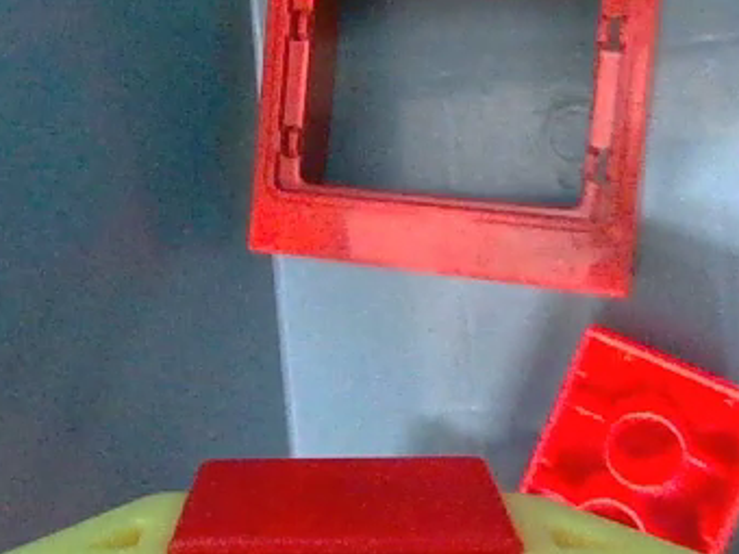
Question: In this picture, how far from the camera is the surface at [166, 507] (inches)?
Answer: About 3.4 inches

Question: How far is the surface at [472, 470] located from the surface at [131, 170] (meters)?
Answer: About 0.074 meters

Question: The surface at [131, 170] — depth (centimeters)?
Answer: About 13.1 centimeters

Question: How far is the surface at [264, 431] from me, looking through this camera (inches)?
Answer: About 6.7 inches

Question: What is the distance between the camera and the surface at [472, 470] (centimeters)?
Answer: About 8.8 centimeters

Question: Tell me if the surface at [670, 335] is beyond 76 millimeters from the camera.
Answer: Yes

